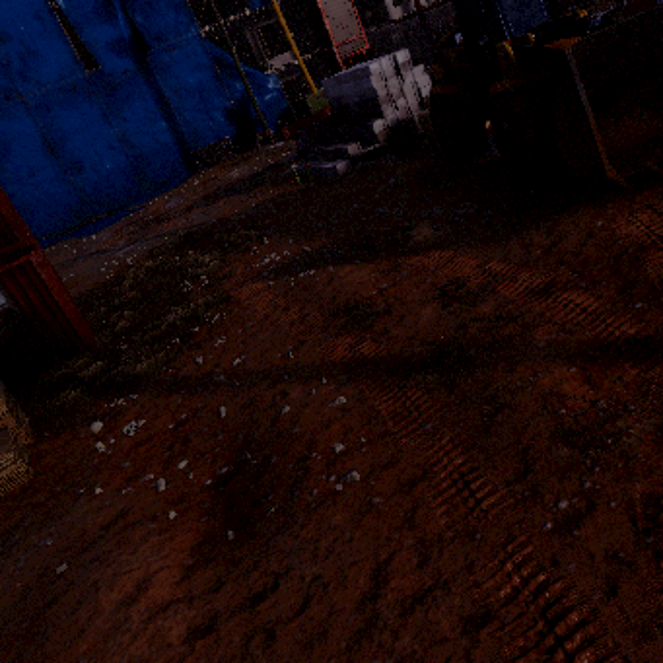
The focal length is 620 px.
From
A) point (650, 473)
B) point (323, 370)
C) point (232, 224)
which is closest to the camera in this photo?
point (650, 473)

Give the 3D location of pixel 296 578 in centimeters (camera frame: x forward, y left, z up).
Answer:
(588, 31, -235)

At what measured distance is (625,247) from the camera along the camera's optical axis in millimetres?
8923

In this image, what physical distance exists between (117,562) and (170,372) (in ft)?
17.7

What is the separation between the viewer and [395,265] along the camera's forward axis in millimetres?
12144

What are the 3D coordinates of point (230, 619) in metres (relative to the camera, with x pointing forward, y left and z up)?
(5.79, 0.92, -2.67)

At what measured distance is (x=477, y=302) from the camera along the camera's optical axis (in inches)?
366

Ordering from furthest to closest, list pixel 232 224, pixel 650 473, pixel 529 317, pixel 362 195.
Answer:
pixel 232 224, pixel 362 195, pixel 529 317, pixel 650 473

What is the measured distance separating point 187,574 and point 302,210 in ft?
48.8

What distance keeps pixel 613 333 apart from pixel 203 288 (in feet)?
37.0

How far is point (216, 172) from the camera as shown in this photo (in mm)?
39628

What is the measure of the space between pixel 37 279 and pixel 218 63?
33966 mm

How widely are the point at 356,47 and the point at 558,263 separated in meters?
42.2

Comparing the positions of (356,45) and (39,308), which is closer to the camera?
(39,308)

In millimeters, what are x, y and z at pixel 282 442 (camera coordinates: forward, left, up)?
(8160, 606, -1457)

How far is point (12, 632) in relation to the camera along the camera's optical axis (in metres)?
6.86

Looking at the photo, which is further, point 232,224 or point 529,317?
point 232,224

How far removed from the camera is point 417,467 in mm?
6596

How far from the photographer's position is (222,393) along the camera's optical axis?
1026 cm

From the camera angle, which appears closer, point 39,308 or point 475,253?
point 475,253

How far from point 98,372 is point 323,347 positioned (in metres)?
5.60

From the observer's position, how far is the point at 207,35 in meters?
45.0

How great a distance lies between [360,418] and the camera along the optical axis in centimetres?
786
